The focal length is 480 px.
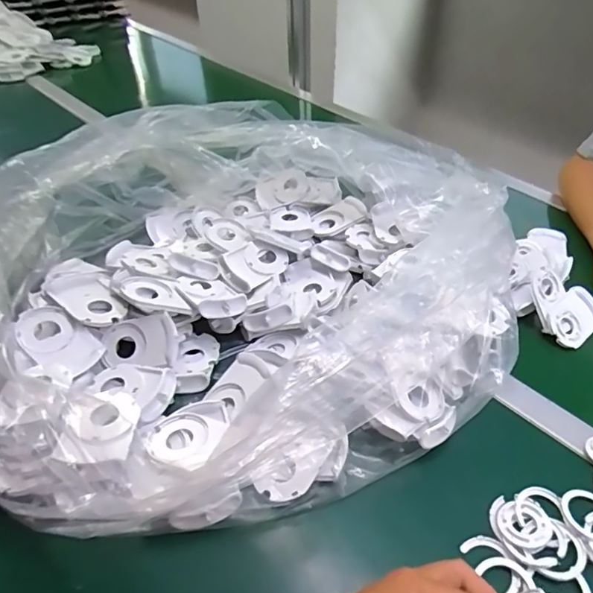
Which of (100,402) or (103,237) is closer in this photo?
(100,402)

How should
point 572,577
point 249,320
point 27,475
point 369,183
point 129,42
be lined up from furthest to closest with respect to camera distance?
point 129,42 > point 369,183 > point 249,320 > point 27,475 > point 572,577

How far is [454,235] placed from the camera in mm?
522

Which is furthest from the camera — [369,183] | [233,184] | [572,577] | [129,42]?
[129,42]

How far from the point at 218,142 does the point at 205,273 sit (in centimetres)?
28.8

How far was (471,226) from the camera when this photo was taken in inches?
20.10

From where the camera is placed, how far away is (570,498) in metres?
0.402

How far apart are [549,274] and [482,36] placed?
1581mm

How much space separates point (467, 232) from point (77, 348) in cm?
42.4

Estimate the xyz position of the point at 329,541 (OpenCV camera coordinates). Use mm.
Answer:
(34, 239, 463)

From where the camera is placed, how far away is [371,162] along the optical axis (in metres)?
0.636

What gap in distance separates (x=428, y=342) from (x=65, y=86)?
4.340 feet

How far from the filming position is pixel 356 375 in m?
0.438

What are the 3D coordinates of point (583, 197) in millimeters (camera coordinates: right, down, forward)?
(472, -163, 746)

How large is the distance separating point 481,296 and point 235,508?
29.3cm

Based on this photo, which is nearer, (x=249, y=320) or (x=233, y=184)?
(x=249, y=320)

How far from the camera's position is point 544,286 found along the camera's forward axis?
1.887 ft

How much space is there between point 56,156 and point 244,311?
304 mm

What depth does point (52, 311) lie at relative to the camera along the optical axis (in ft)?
1.781

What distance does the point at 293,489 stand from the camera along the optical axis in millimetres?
419

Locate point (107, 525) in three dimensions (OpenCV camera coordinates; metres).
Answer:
(-0.144, 0.179, 0.394)

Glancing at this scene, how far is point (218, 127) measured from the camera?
2.554 ft

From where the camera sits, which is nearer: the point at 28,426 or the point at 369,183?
the point at 28,426
